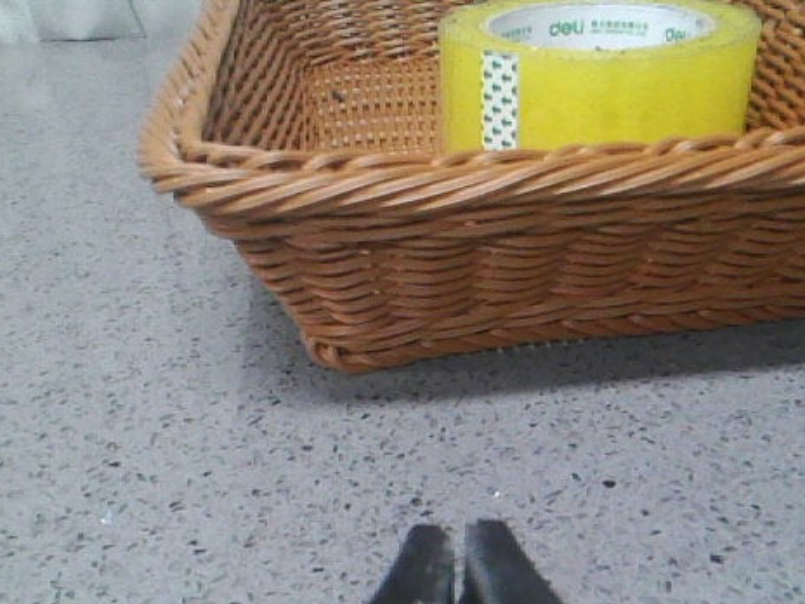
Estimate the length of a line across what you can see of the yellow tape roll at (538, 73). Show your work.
Real size ≈ 10.2 cm
Edges: (442, 76), (752, 69)
Apparent size = √((752 - 442)² + (76 - 69)²) = 310 px
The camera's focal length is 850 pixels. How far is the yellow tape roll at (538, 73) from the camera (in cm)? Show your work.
Distance = focal length · real size / apparent size = 850 · 10.2 / 310 = 28.0 cm
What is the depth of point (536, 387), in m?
0.233
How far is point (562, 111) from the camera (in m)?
0.267
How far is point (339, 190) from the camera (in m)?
0.179
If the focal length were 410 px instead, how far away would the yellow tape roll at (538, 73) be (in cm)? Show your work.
Distance = focal length · real size / apparent size = 410 · 10.2 / 310 = 13.5 cm
